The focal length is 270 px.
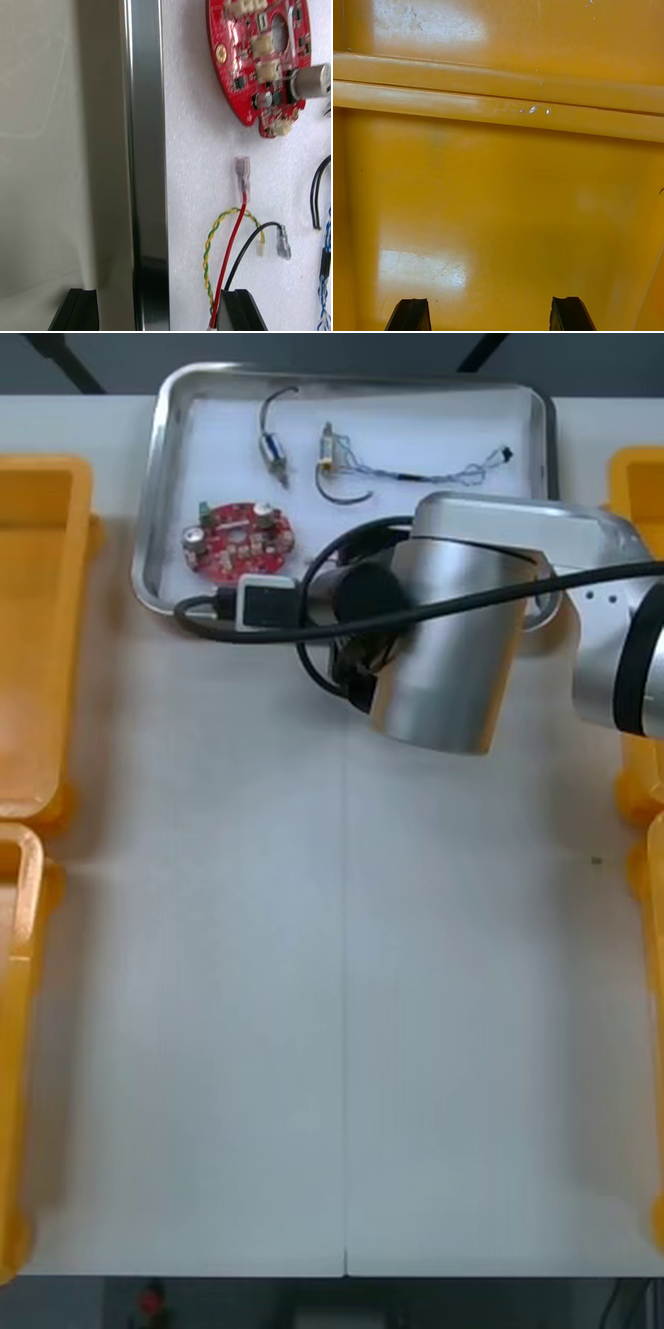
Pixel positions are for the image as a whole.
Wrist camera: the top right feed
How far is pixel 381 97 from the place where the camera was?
6.35 inches

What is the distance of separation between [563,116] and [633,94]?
0.137ft

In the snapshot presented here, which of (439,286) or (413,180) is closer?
(413,180)

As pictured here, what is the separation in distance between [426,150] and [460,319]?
18.7cm

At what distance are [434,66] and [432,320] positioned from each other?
25.9 cm

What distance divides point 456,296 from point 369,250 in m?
0.101

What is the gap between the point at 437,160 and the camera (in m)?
0.237

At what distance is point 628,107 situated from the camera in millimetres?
163

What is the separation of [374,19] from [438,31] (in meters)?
0.050

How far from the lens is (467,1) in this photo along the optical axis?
0.207 m

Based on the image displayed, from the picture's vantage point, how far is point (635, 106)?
0.163 m

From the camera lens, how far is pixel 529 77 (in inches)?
6.26

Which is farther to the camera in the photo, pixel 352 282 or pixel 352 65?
pixel 352 282

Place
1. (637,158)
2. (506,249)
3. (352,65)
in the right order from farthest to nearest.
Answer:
(506,249) → (637,158) → (352,65)

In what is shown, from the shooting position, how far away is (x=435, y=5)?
0.207 meters

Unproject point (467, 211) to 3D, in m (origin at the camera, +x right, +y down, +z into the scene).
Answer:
(-0.029, 0.043, 0.250)

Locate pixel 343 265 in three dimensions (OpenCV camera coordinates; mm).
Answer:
(-149, 97, 251)

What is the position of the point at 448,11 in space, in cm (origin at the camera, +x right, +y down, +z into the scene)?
(-3.8, -11.6, 20.9)

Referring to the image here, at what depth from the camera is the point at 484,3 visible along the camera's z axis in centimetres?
20.8

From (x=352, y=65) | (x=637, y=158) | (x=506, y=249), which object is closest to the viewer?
(x=352, y=65)

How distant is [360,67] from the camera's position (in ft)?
0.514

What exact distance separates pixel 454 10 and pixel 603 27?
11.4cm
